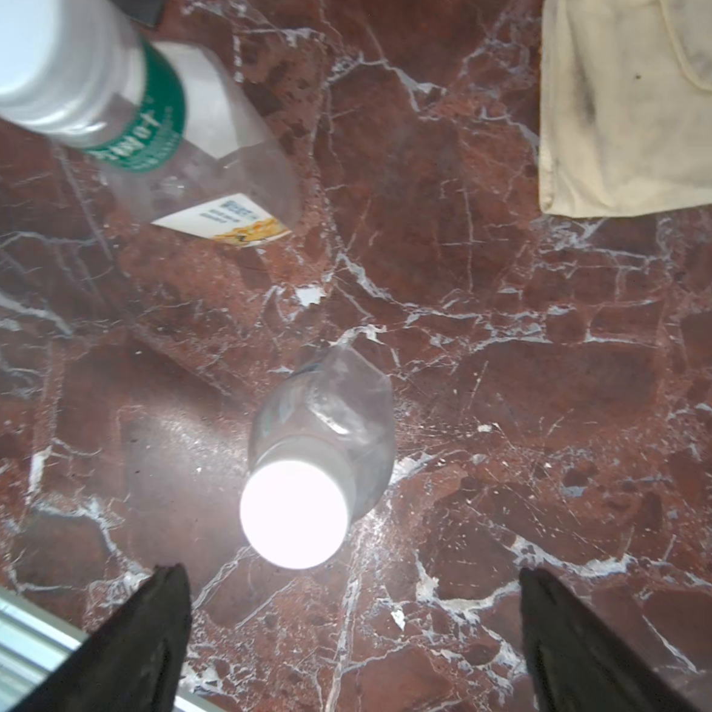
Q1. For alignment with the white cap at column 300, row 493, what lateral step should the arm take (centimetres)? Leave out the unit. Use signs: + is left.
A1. 1.8

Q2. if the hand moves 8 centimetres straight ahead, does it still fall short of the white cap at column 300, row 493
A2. no

